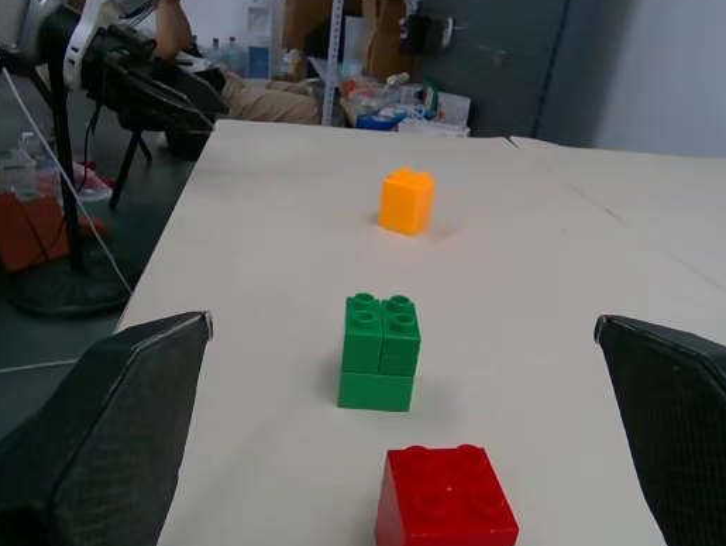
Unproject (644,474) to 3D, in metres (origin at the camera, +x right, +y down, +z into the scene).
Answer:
(0.043, 0.031, 0.083)

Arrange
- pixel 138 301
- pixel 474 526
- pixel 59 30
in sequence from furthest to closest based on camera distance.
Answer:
pixel 59 30 > pixel 138 301 > pixel 474 526

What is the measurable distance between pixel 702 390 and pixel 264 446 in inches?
6.82

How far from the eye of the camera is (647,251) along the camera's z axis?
44.5 cm

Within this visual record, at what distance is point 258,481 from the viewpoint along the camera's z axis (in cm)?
19.6

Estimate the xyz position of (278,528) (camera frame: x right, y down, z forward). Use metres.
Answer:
(-0.028, 0.084, 0.180)

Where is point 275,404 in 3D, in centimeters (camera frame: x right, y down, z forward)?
(-3.7, 5.6, 23.6)

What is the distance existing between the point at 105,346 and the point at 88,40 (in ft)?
1.39

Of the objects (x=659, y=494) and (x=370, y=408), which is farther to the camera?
(x=370, y=408)

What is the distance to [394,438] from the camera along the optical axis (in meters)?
0.23

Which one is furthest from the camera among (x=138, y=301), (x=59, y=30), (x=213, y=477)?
(x=59, y=30)

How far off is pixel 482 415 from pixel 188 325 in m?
0.18

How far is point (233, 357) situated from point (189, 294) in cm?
6.7

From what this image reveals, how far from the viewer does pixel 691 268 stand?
0.42m

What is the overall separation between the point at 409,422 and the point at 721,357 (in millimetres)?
173

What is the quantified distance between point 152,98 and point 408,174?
20.4 cm

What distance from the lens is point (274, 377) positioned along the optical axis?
252 mm

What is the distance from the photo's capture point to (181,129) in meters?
0.45

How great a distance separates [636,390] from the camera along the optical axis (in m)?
0.09

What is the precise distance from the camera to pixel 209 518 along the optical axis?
180mm

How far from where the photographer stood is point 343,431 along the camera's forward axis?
22.6cm

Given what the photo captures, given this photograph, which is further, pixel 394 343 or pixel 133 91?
pixel 133 91

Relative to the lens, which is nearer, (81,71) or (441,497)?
(441,497)
